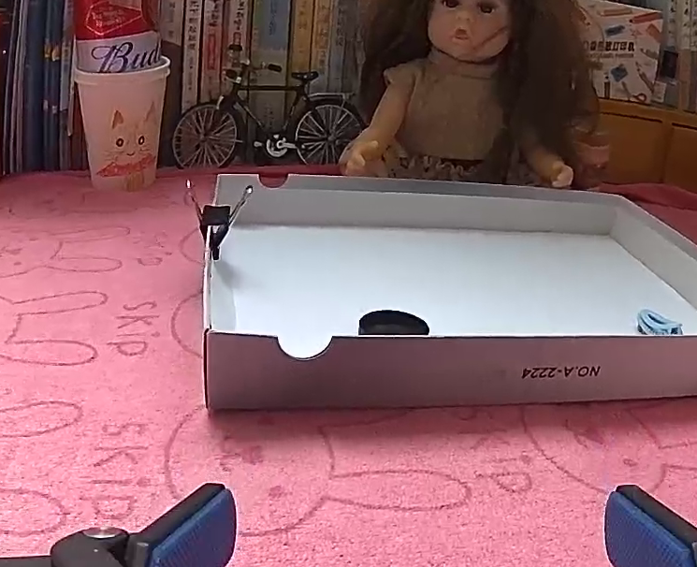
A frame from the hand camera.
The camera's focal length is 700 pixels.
From where the camera stands, is the spot at pixel (137,286) or the spot at pixel (99,507) closer?
Answer: Looks like the spot at pixel (99,507).
How far away from the viewer does the spot at pixel (211,152) sit? I need it in inches.
Answer: Depth: 23.4 in.
Say which is more distant from the camera: the spot at pixel (514,472) or the spot at pixel (587,269).
Answer: My answer is the spot at pixel (587,269).
Depth estimate for the spot at pixel (467,269), please. I need it in inches.
Answer: Estimated at 17.0 in.
How far away from the viewer does the spot at pixel (491,522) sit? I need it in inches.
Answer: Around 8.9 in.
Based on this photo, what's the distance between the spot at pixel (211,152) and the spot at pixel (99,507)? I need it in inches.
Answer: That's roughly 16.6 in.
